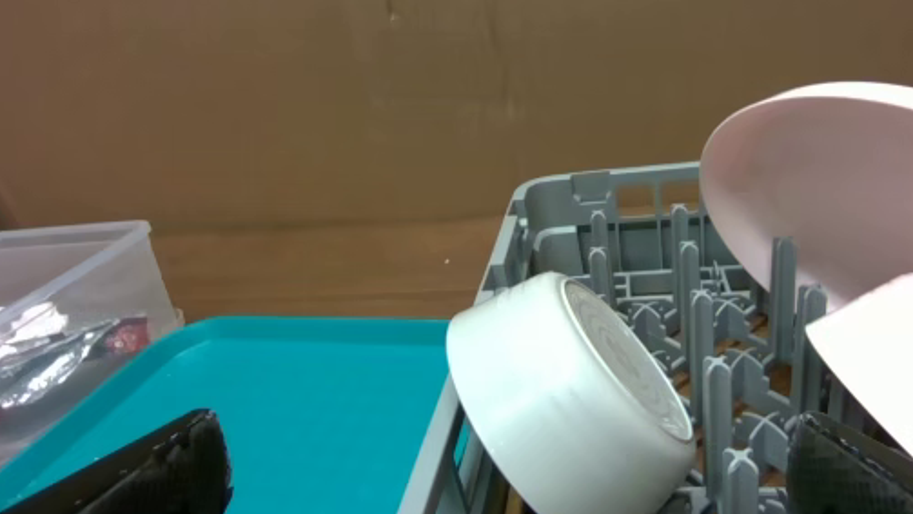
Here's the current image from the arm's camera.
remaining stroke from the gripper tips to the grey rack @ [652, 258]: 32.6cm
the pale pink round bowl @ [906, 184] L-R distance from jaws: 16.3cm to the right
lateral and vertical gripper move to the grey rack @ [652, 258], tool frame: 11.0cm to the right and 13.7cm down
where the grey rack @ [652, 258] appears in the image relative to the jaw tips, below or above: above
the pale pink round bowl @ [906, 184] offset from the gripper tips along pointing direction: 15.3cm
